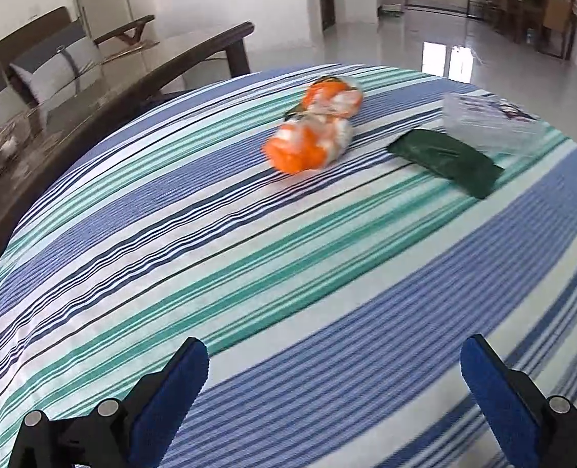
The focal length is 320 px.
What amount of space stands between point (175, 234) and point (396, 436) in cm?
18.1

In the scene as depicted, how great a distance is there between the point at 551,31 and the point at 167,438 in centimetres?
449.7

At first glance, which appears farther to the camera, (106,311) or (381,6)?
(381,6)

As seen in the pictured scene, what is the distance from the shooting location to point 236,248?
0.191 m

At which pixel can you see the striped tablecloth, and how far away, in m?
[285, 302], 0.159 m

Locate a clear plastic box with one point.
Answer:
(490,123)

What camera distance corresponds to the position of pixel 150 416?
6.9cm

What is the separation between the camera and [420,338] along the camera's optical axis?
5.16 inches

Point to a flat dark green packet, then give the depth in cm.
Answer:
[446,161], 20.1 cm

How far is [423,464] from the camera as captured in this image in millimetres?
91

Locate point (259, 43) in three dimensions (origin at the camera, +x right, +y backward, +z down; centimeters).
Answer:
(-29.7, -227.3, -158.7)

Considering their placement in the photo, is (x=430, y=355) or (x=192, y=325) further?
(x=192, y=325)

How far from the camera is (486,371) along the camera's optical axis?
3.04 inches

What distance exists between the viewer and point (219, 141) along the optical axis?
29.4 centimetres

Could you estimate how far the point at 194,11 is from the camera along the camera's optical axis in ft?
7.032

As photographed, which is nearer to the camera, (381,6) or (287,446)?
(287,446)

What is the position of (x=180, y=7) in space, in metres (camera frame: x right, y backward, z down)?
(-1.034, -2.124, -1.992)

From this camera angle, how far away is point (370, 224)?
0.613 feet

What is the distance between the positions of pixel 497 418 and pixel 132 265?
21.6 cm

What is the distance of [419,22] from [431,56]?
1.740 meters
